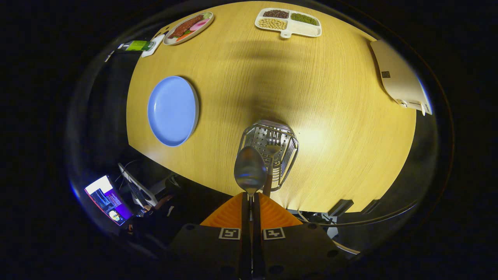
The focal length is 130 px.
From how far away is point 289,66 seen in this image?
19.4 cm

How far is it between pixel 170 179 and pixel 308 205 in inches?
37.35

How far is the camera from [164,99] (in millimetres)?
276

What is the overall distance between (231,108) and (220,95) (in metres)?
0.042

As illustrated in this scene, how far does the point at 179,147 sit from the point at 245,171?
0.290 m

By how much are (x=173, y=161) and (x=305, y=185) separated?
0.406 metres

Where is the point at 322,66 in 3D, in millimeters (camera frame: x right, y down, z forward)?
(133, -174, 172)

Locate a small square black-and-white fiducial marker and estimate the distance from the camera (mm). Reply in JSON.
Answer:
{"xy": [229, 233], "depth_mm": 59}

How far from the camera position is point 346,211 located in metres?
0.259

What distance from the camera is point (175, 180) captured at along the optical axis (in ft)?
2.604

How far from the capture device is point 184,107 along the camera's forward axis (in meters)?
0.273

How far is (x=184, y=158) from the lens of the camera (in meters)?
0.343

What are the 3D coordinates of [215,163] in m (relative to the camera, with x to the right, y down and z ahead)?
(-0.094, 0.053, 0.318)

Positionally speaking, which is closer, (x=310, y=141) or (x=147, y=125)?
(x=310, y=141)

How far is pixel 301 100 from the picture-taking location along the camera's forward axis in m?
0.214

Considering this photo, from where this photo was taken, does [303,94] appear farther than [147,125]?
No

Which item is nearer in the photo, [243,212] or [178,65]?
[243,212]

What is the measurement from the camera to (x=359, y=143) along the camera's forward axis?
19.9cm
